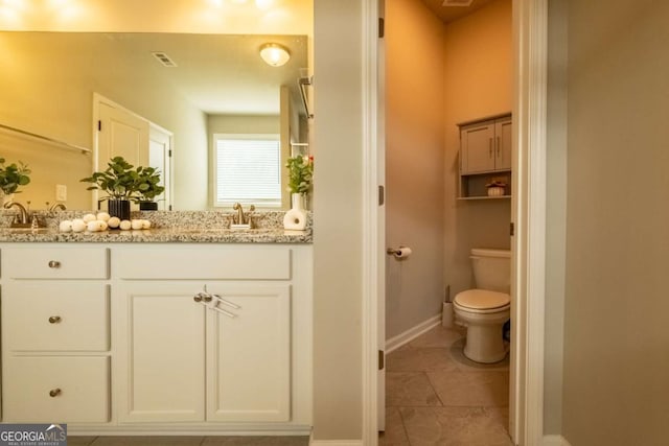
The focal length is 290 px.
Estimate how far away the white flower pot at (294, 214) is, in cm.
154.0
